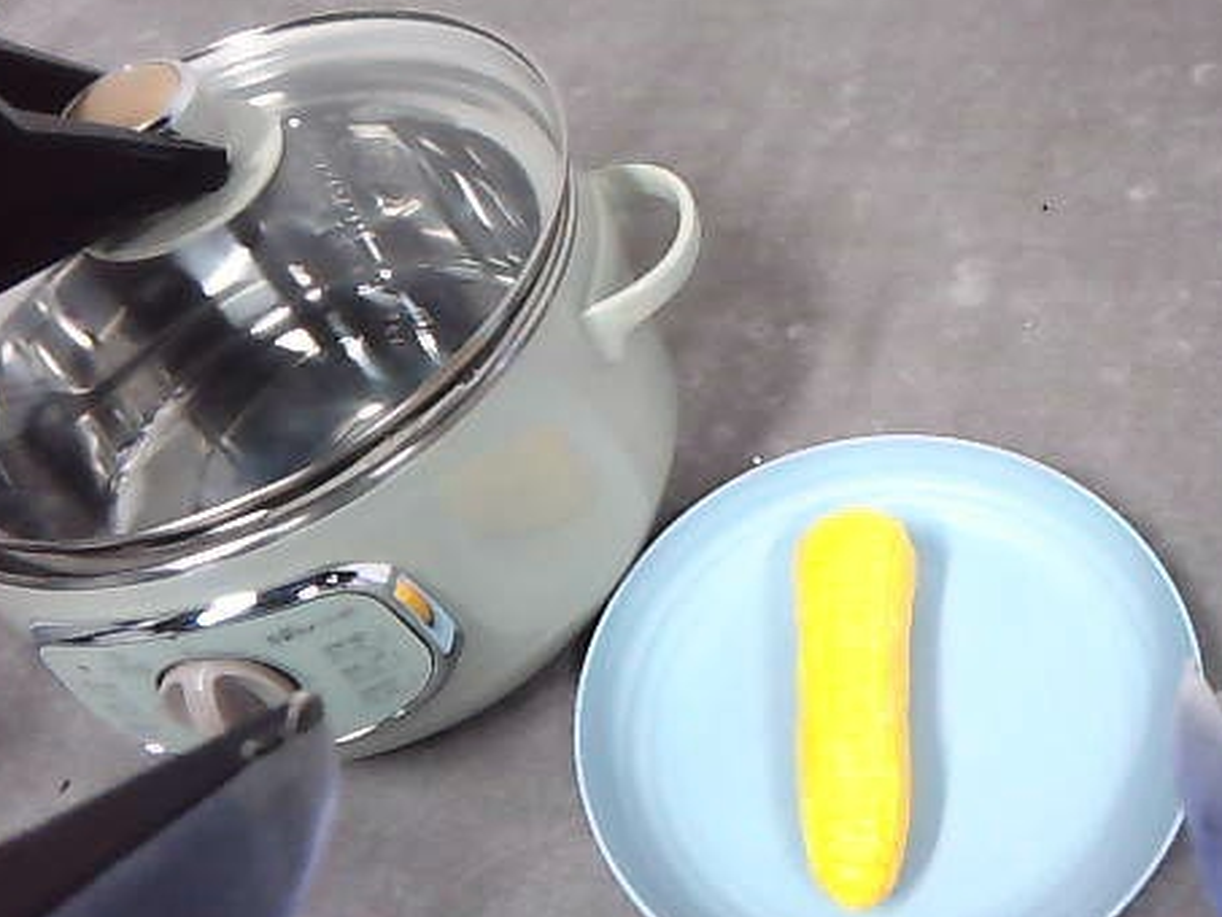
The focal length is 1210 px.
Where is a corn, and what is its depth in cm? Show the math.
Pixel: (856, 699)
Opposite edges: (853, 508), (853, 910)
Apparent size = 910 − 508 = 402 px
Actual size ≈ 13.1 cm
Depth = focal length × actual size / apparent size = 1210 × 13.1 / 402 = 39.4 cm
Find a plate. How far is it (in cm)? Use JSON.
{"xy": [1066, 632], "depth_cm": 40.9}
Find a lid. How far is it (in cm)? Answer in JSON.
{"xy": [311, 254], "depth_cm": 49.3}
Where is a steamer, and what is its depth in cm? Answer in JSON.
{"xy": [527, 497], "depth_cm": 38.0}
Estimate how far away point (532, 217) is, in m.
0.420
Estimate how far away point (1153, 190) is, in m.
0.532
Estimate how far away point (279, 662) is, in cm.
35.7
